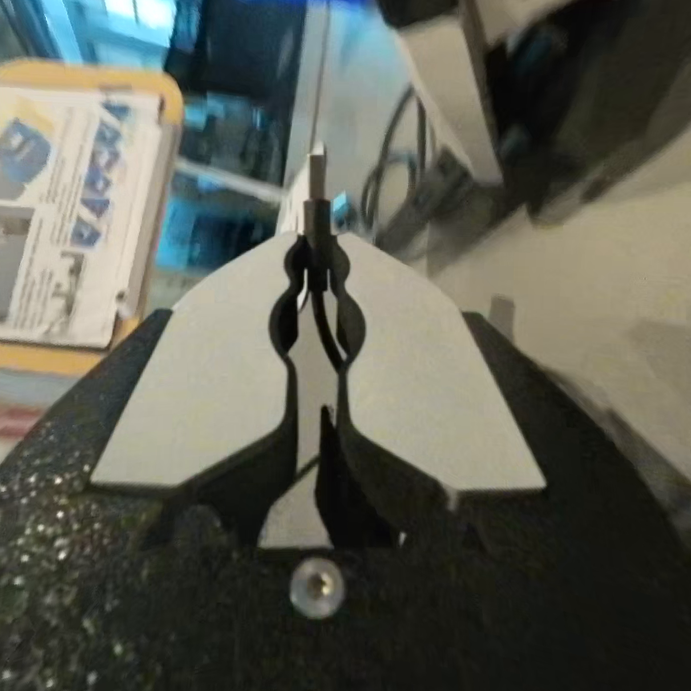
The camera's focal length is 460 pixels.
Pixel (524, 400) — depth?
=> 3.2 inches
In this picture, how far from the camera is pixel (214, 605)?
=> 2.1 inches
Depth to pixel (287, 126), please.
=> 115.8 inches
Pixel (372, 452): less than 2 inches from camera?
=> no
